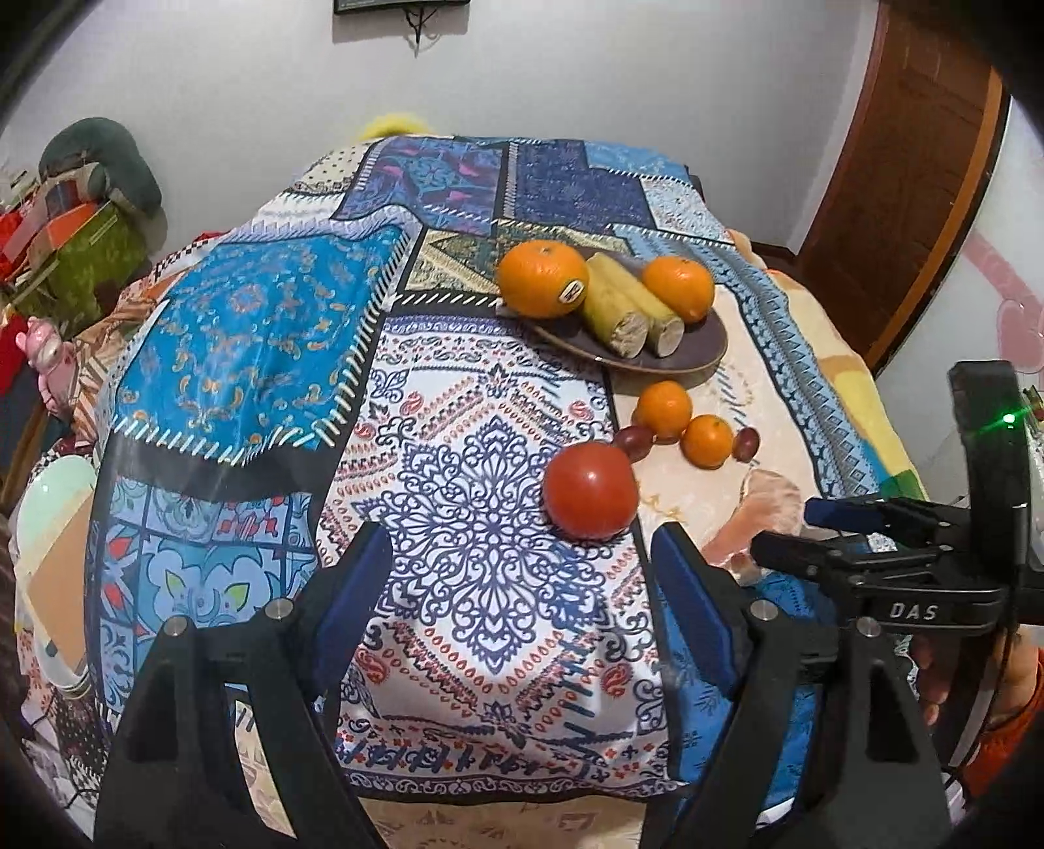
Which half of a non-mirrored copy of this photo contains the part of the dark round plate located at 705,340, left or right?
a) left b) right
b
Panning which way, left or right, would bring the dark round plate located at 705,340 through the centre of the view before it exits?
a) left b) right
b
